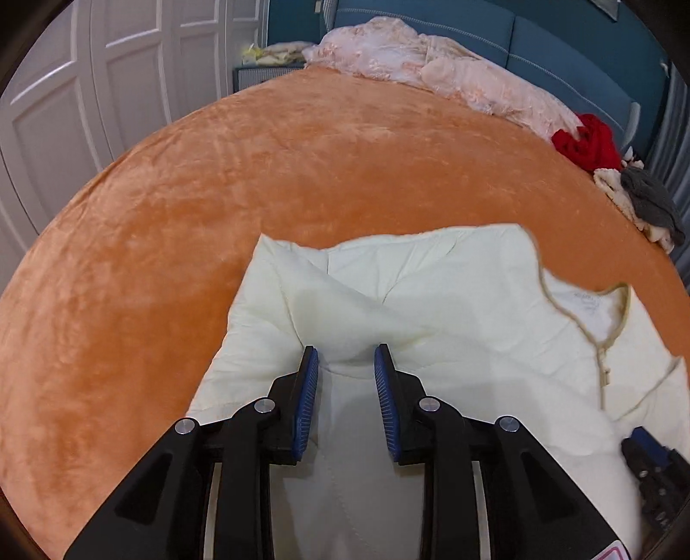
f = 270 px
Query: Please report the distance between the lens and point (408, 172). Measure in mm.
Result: 263
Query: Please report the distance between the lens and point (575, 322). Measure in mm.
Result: 145
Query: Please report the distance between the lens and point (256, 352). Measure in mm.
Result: 114
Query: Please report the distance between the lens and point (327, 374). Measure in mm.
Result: 120
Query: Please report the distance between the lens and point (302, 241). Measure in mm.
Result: 178
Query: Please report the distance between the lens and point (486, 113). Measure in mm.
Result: 650
